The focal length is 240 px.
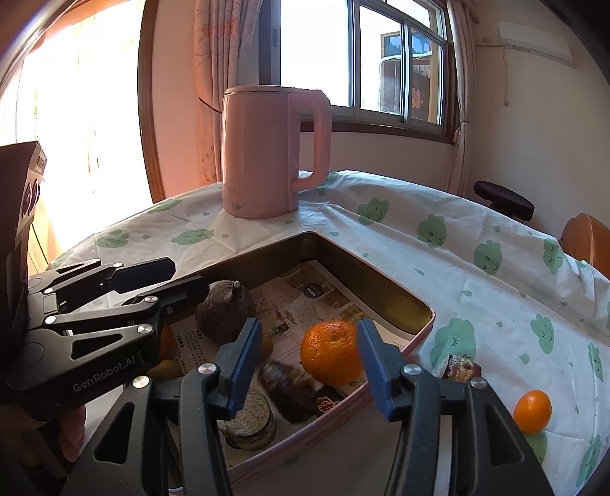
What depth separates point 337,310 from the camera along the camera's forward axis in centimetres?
20.5

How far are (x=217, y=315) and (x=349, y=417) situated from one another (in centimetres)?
10.9

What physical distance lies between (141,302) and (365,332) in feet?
0.362

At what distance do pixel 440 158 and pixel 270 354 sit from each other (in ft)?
7.132

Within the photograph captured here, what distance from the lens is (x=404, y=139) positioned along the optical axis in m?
1.393

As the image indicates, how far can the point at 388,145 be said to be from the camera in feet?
4.450

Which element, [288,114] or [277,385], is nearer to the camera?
[277,385]

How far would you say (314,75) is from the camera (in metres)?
0.979

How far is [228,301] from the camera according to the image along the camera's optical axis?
154mm

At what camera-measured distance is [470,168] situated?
178.7 cm

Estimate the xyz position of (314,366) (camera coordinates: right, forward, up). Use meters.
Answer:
(0.004, 0.133, -0.063)

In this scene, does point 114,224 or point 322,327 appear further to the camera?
point 114,224

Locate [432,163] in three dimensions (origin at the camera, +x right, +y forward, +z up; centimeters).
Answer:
(106.2, 166.0, 84.6)

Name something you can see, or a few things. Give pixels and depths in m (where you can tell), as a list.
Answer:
- pink kettle (273, 153): 0.319 m
- dark fruit (290, 389): 0.131 m
- rough orange (331, 351): 0.133 m
- round biscuit pack (248, 418): 0.100 m
- pink-rimmed metal tray (385, 290): 0.179 m
- small orange fruit (533, 411)

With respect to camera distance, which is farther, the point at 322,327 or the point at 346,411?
the point at 322,327

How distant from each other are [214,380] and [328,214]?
0.316 m

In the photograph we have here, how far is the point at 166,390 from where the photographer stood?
2.50 inches

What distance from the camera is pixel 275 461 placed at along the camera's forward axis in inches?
3.35
